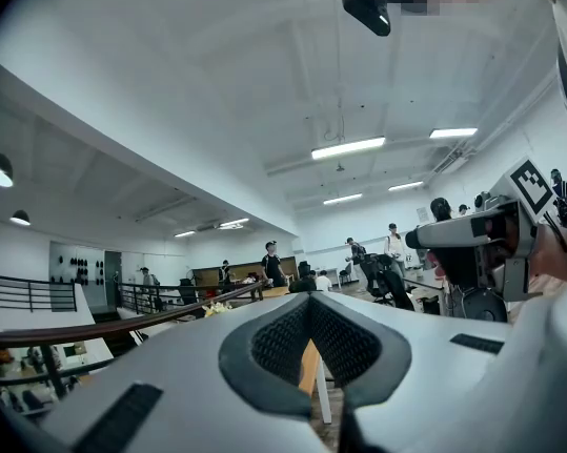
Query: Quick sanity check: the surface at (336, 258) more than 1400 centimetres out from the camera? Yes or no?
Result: No
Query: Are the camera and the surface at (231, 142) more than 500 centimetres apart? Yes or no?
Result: No
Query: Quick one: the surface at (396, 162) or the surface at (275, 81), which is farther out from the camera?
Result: The surface at (396, 162)
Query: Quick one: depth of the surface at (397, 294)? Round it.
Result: Approximately 133 centimetres
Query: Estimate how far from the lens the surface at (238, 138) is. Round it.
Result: Approximately 263 centimetres
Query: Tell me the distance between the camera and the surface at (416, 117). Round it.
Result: Approximately 230 centimetres
